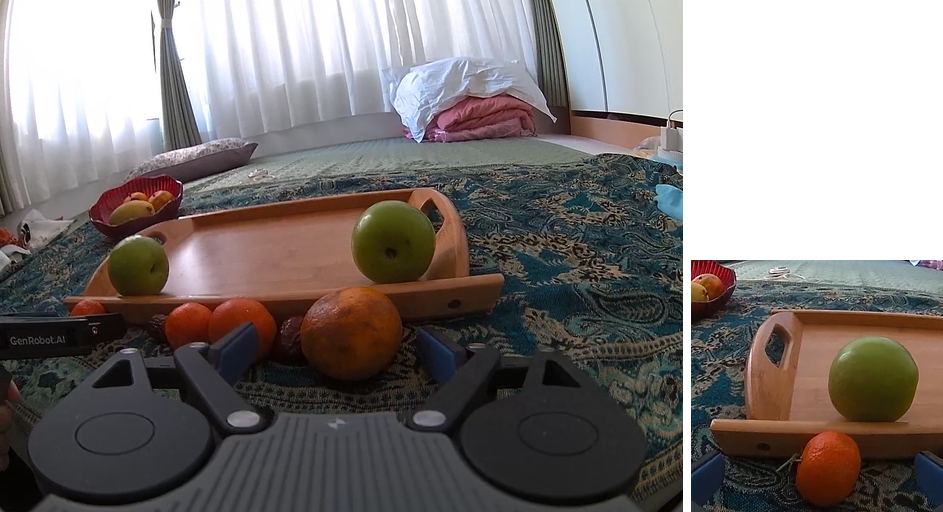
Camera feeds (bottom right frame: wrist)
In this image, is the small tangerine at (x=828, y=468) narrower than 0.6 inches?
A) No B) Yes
A

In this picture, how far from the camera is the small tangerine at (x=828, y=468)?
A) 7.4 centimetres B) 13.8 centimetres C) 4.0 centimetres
B

